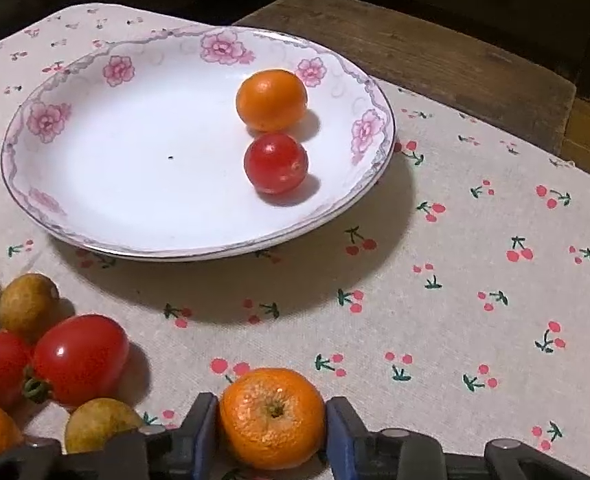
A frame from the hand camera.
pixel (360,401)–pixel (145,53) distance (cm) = 23.0
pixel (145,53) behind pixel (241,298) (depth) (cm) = 8.3
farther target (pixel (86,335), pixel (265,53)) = pixel (265,53)
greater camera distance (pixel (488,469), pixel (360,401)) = pixel (360,401)
